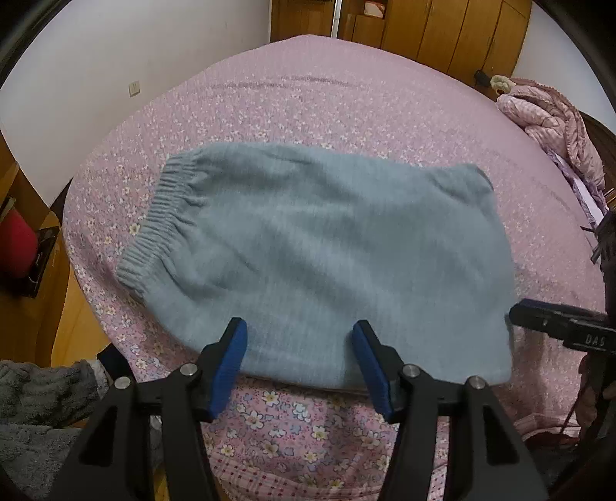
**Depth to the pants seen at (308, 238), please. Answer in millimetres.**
Roughly 139 millimetres.

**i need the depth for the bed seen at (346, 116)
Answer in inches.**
Roughly 9.8 inches.

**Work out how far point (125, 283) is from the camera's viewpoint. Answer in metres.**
0.118 metres or so.

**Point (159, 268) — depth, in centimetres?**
Estimated at 12.5 centimetres.

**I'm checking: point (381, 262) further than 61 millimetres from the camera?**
Yep.

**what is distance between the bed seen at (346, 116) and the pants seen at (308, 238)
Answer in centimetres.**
~20.9 centimetres

